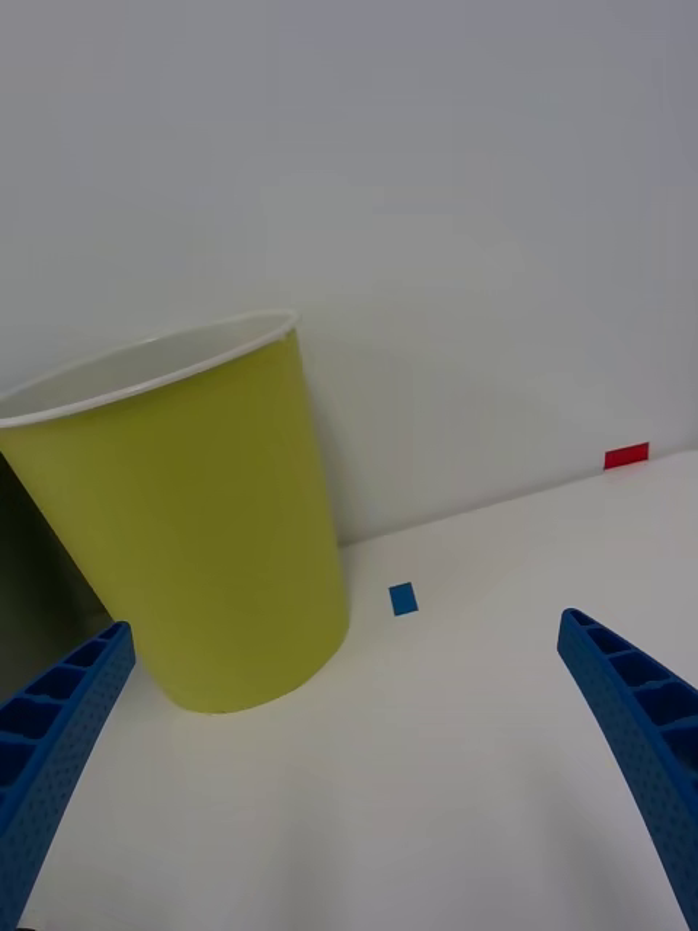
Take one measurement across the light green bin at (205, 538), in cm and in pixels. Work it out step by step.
Real size: about 27.1 cm
Edge pixels: (138, 343), (217, 713)
Size in pixels = sqrt((217 - 138)^2 + (713 - 343)^2) = 378 px
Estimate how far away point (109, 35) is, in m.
0.362
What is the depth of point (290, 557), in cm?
36.3
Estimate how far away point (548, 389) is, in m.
0.513
